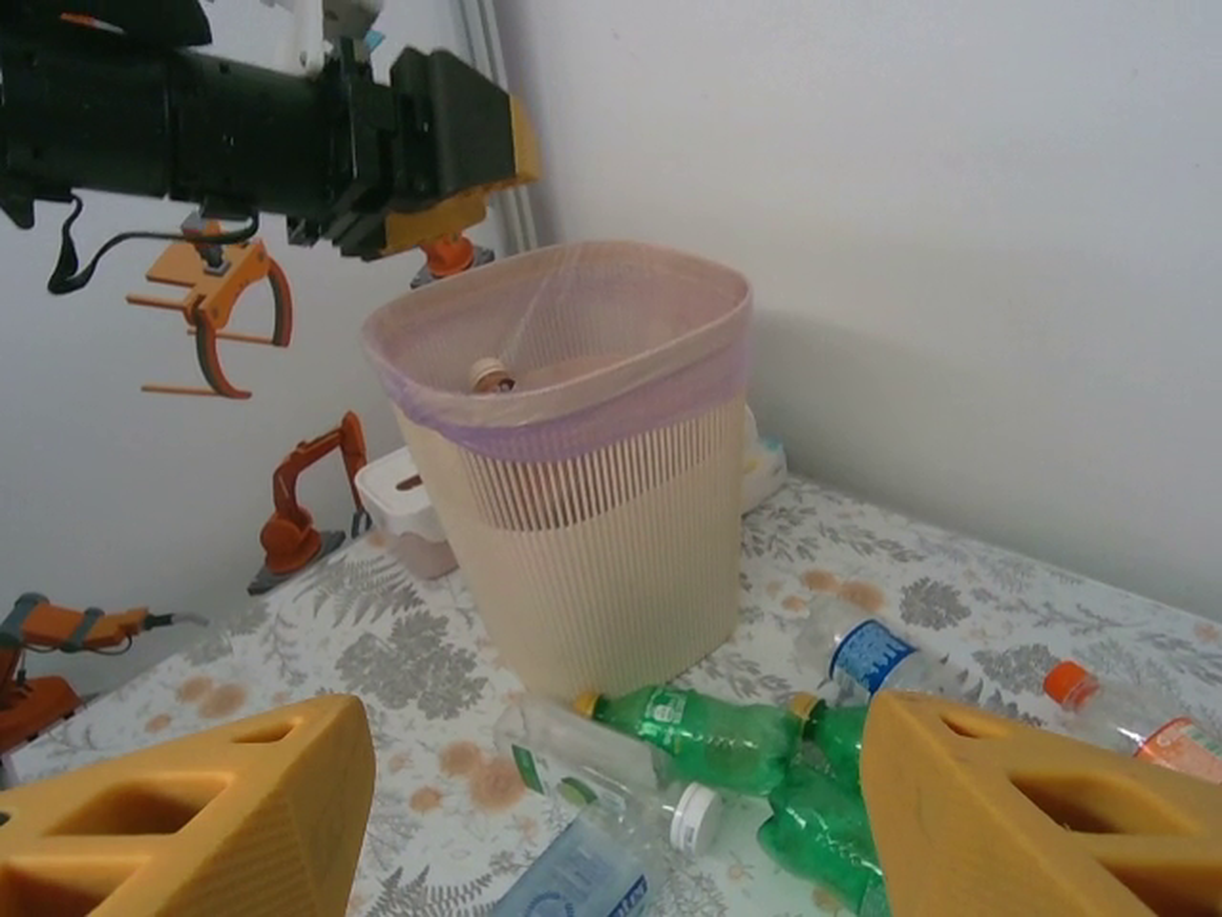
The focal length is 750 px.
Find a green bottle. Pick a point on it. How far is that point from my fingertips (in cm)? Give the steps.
Where the fingertips would meet: at (617, 731), depth ~ 9.4 cm
Green bottle: at (728, 746), depth ~ 50.3 cm
Forward = object depth - fingertip depth = 50.3 - 9.4 = 40.9 cm
Right of the fingertips ~ 7.7 cm
Down from the fingertips ~ 16.0 cm
Distance = sqrt(forward**2 + right**2 + down**2) = sqrt(40.9**2 + 7.7**2 + 16.0**2) = 44.6 cm
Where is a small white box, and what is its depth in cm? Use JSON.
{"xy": [388, 482], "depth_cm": 77.7}
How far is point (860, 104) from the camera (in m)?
0.642
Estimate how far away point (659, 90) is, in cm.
77.8
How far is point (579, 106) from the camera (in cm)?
86.6
